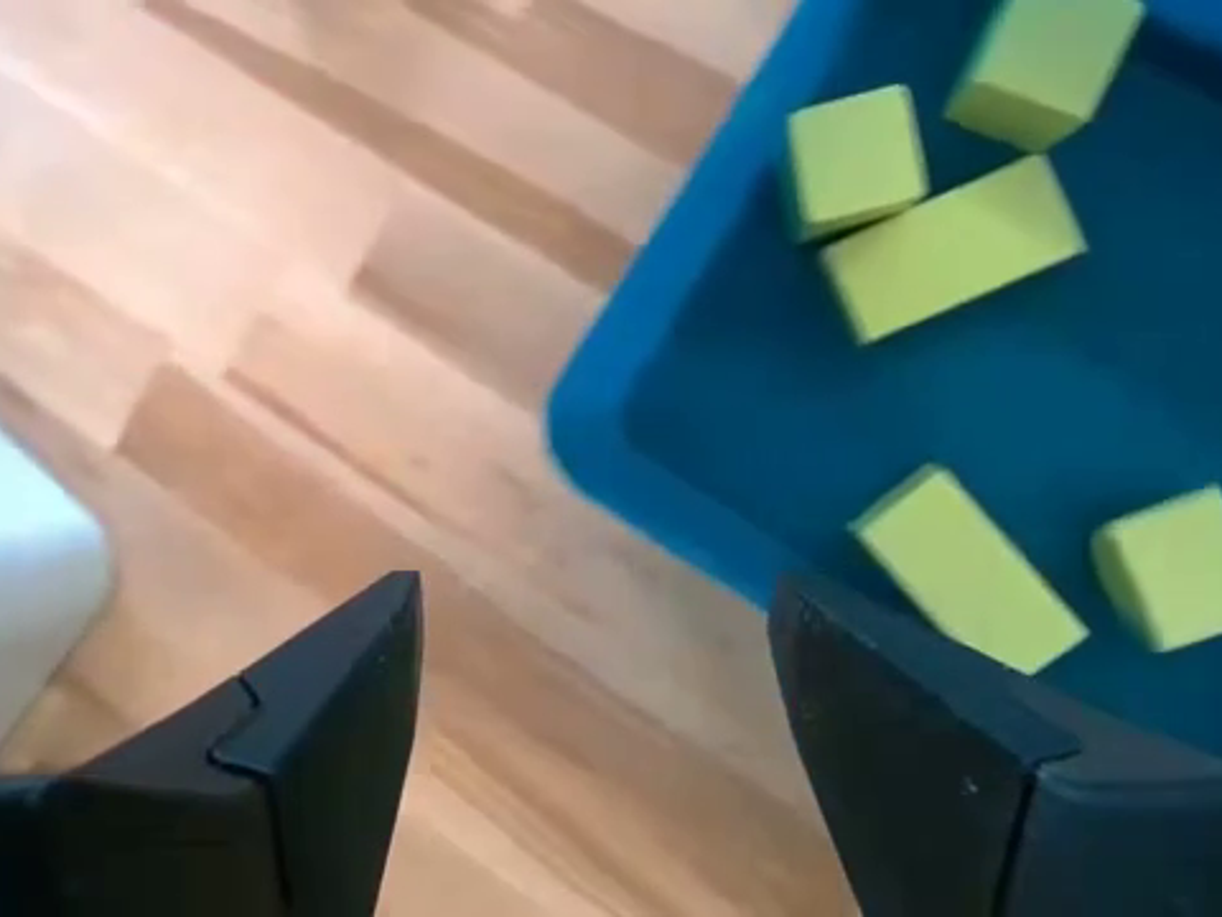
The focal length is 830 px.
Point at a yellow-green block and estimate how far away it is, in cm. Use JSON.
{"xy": [1182, 574], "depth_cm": 21.8}
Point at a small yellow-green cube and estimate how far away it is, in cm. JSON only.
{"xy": [854, 136], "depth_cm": 20.9}
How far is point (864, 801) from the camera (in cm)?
8.2
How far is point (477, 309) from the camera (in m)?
0.265
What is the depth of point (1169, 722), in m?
0.238
